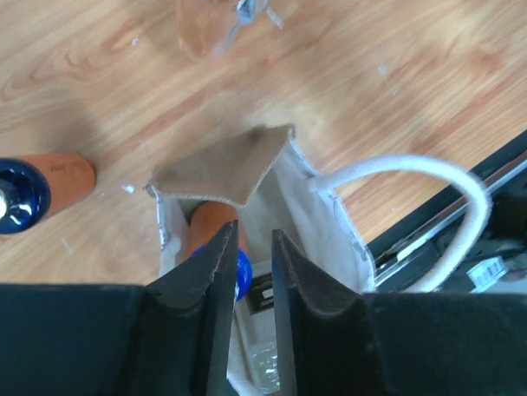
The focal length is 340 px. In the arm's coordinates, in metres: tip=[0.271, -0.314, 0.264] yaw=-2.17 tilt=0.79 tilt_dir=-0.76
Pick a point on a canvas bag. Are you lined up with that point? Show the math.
Canvas bag: at (256, 170)
Where the gripper would land if lowered straight down: (234, 204)
Gap right in the picture ~ 0.018 m
Gap up in the picture ~ 0.023 m
Picture right, in the arm's axes = (cos(yaw), sin(yaw)) = (cos(-2.17), sin(-2.17)) = (-0.564, -0.826)
Picture up, in the arm's axes = (-sin(yaw), cos(yaw)) = (0.826, -0.564)
Move = gap right * picture right + gap up * picture up = 0.018 * (-0.564, -0.826) + 0.023 * (0.826, -0.564) = (0.009, -0.028) m
Goal = tip + move = (0.271, -0.314) + (0.009, -0.028) = (0.280, -0.342) m
Distance to move = sqrt(0.009**2 + (-0.028)**2) = 0.029 m
Lined up (within 0.02 m)? 0.029 >= 0.02, so no
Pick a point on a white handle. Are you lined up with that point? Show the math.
White handle: at (471, 188)
Where the gripper would land if lowered straight down: (234, 204)
Gap right in the picture ~ 0.140 m
Gap up in the picture ~ 0.018 m
Picture right, in the arm's axes = (cos(yaw), sin(yaw)) = (cos(-2.17), sin(-2.17)) = (-0.564, -0.826)
Picture up, in the arm's axes = (-sin(yaw), cos(yaw)) = (0.826, -0.564)
Move = gap right * picture right + gap up * picture up = 0.140 * (-0.564, -0.826) + 0.018 * (0.826, -0.564) = (-0.064, -0.126) m
Goal = tip + move = (0.271, -0.314) + (-0.064, -0.126) = (0.207, -0.440) m
Distance to move = sqrt((-0.064)**2 + (-0.126)**2) = 0.141 m
Lined up (within 0.02 m)? 0.141 >= 0.02, so no
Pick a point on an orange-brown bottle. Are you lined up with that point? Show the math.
Orange-brown bottle: at (22, 189)
Where the gripper would land if lowered straight down: (234, 204)
Gap right in the picture ~ -0.147 m
Gap up in the picture ~ 0.008 m
Picture right, in the arm's axes = (cos(yaw), sin(yaw)) = (cos(-2.17), sin(-2.17)) = (-0.564, -0.826)
Picture up, in the arm's axes = (-sin(yaw), cos(yaw)) = (0.826, -0.564)
Move = gap right * picture right + gap up * picture up = -0.147 * (-0.564, -0.826) + 0.008 * (0.826, -0.564) = (0.090, 0.117) m
Goal = tip + move = (0.271, -0.314) + (0.090, 0.117) = (0.361, -0.197) m
Distance to move = sqrt(0.090**2 + 0.117**2) = 0.148 m
Lined up (within 0.02 m)? 0.148 >= 0.02, so no
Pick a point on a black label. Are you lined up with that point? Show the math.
Black label: at (260, 293)
Where the gripper would land if lowered straight down: (234, 204)
Gap right in the picture ~ 0.035 m
Gap up in the picture ~ -0.101 m
Picture right, in the arm's axes = (cos(yaw), sin(yaw)) = (cos(-2.17), sin(-2.17)) = (-0.564, -0.826)
Picture up, in the arm's axes = (-sin(yaw), cos(yaw)) = (0.826, -0.564)
Move = gap right * picture right + gap up * picture up = 0.035 * (-0.564, -0.826) + (-0.101) * (0.826, -0.564) = (-0.103, 0.028) m
Goal = tip + move = (0.271, -0.314) + (-0.103, 0.028) = (0.168, -0.286) m
Distance to move = sqrt((-0.103)**2 + 0.028**2) = 0.107 m
Lined up (within 0.02 m)? 0.107 >= 0.02, so no
